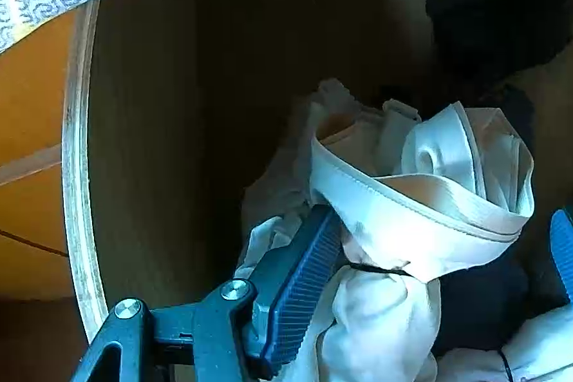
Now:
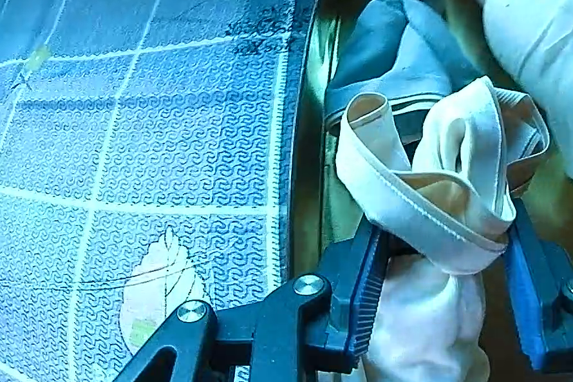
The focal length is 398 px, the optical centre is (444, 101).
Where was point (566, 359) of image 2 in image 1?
on the gripper
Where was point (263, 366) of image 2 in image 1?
on the gripper
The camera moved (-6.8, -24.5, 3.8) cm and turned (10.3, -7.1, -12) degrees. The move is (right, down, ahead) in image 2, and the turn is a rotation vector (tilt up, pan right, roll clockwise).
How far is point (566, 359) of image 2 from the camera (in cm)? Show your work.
Same point in image 1: it moves with the camera, so can't triangulate
Depth ≈ 6.3 cm
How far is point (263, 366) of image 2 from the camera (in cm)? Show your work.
Same point in image 1: it moves with the camera, so can't triangulate
Depth ≈ 5.2 cm
